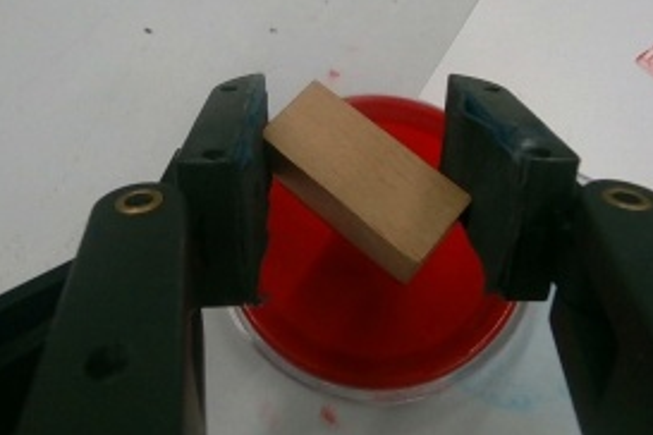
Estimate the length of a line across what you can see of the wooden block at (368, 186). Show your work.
Real size ≈ 3.4 cm
Opposite edges: (278, 116), (436, 240)
Size in pixels = √((436 - 278)² + (240 - 116)²) = 201 px
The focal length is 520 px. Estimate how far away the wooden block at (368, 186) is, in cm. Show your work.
Depth = focal length · real size / size in pixels = 520 · 3.4 / 201 = 8.8 cm
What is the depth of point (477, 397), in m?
0.124
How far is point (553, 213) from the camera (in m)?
0.076
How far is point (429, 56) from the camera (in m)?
0.170
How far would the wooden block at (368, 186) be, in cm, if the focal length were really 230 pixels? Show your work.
Depth = focal length · real size / size in pixels = 230 · 3.4 / 201 = 3.9 cm
